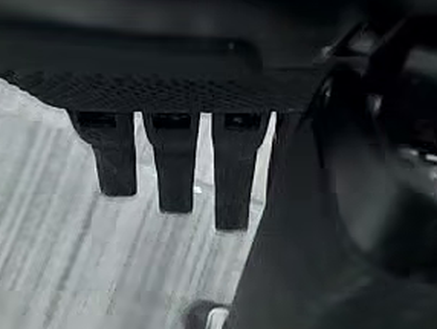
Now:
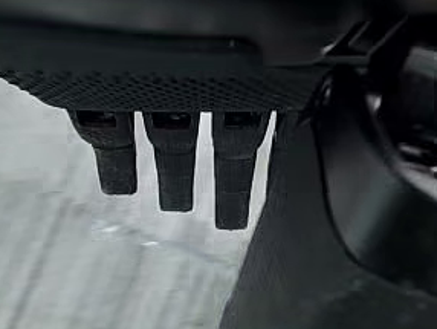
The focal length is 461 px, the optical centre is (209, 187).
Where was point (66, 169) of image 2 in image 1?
hidden
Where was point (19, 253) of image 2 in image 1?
[67, 200]
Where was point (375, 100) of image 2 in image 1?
on the gripper
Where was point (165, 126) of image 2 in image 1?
on the gripper
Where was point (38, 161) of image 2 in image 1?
hidden
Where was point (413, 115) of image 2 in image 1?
on the gripper
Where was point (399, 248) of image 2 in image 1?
on the gripper
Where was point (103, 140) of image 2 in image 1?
on the gripper
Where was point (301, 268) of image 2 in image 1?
on the gripper
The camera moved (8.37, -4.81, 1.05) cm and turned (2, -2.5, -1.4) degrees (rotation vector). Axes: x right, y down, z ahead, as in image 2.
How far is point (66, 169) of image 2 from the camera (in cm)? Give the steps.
In image 1: hidden, so can't triangulate
Estimated depth ~ 59.9 cm
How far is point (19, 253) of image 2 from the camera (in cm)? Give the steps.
In image 1: (67, 200)
Lens distortion: small
Without the rotation = (67, 200) rotated by (-2, 2.5, 1.4) degrees = (88, 213)
Shift in x = 88 - 19 = 69 px
Pixels from centre = 88 - 209 = -121 px
Depth = (focal length * move right - pixels from centre * move ahead) / shift = (461 * 8.37 - (-121) * 1.05) / 69 = (3858.57 - (-127.05)) / 69 = 3985.62 / 69 = 57.8 cm
